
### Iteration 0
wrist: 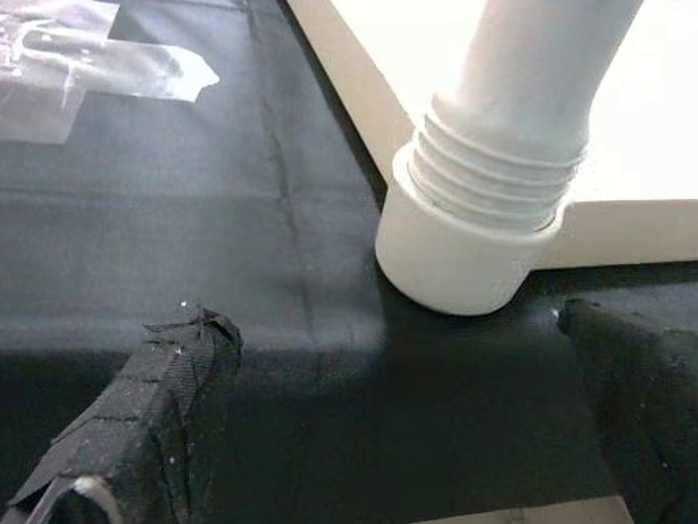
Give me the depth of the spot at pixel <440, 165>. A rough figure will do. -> 153 millimetres

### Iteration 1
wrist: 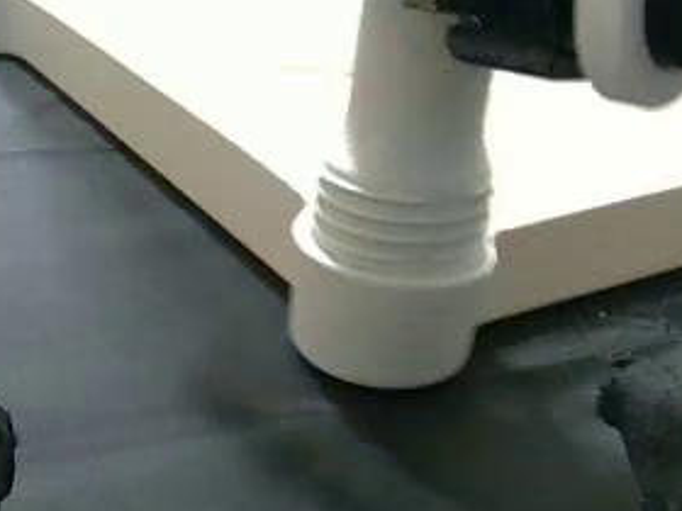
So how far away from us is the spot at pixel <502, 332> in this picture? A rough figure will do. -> 317 millimetres

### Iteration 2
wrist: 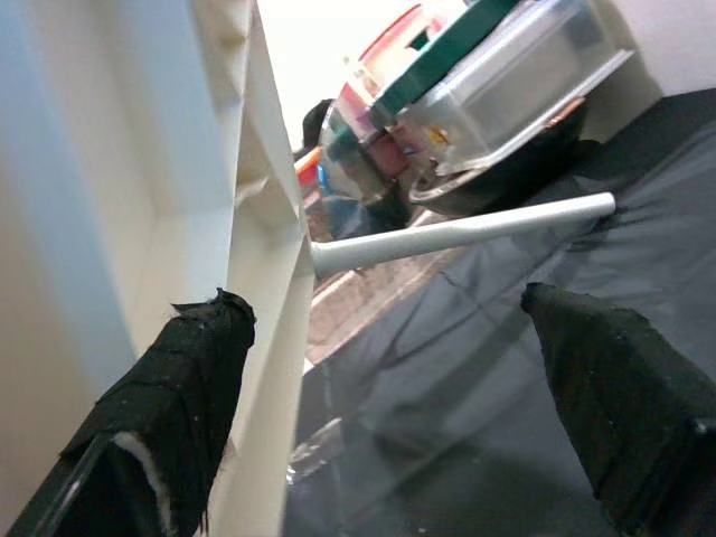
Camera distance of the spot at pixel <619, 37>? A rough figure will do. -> 615 millimetres
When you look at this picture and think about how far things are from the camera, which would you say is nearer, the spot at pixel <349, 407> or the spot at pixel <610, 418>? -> the spot at pixel <610, 418>
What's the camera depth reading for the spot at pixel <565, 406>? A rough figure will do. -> 88 millimetres
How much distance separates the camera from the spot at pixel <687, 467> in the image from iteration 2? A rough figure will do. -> 60 millimetres
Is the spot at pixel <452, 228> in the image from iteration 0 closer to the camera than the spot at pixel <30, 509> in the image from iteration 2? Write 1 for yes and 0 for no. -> 0
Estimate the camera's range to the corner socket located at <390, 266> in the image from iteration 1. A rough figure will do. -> 267 millimetres
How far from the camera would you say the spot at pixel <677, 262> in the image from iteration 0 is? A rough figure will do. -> 233 millimetres
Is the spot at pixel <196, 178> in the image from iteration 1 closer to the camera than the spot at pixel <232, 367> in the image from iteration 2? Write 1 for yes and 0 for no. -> 0
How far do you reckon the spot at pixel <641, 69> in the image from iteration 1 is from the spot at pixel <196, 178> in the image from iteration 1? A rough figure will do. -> 206 millimetres
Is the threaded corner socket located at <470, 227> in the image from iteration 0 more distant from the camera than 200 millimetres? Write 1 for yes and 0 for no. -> 0
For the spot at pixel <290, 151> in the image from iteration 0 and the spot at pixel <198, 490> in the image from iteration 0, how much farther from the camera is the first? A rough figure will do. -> 165 millimetres
